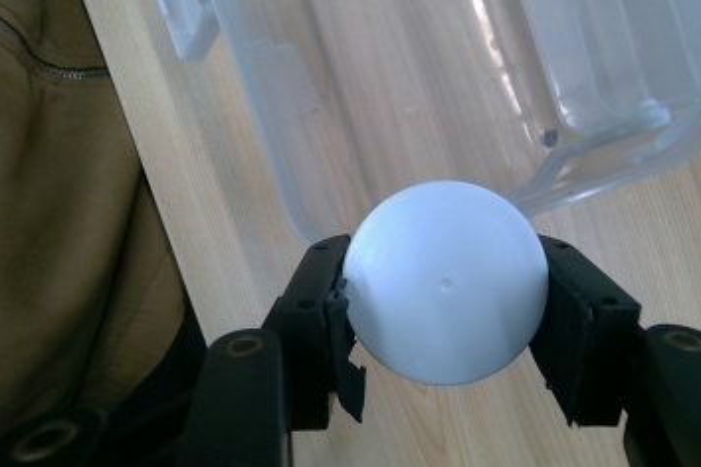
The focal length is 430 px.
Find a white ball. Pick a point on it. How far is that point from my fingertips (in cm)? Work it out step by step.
Where the fingertips would meet: pixel (435, 262), depth ≈ 11.2 cm
White ball: pixel (446, 262), depth ≈ 7.2 cm
Ahead = object depth - fingertip depth = 7.2 - 11.2 = -4.0 cm
Right of the fingertips ≈ -0.1 cm
Down from the fingertips ≈ -0.2 cm
Straight-line distance = sqrt(ahead^2 + right^2 + down^2) = sqrt((-4.0)^2 + (-0.1)^2 + (-0.2)^2) = 4.0 cm
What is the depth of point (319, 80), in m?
0.269
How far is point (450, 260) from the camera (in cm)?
7.2
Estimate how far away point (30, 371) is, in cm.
25.4
